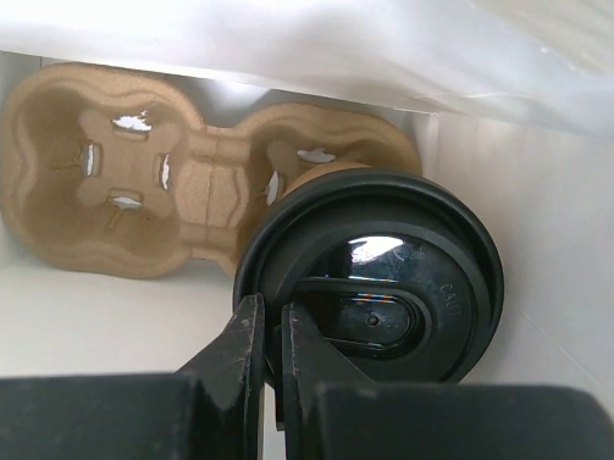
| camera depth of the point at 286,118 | 245 millimetres. |
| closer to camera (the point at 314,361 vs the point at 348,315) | The point at 314,361. |
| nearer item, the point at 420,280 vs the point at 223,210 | The point at 420,280. |
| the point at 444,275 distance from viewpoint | 143 millimetres. |
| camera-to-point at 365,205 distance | 143 millimetres. |
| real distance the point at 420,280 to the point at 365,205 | 28 millimetres. |
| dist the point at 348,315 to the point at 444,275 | 31 millimetres. |
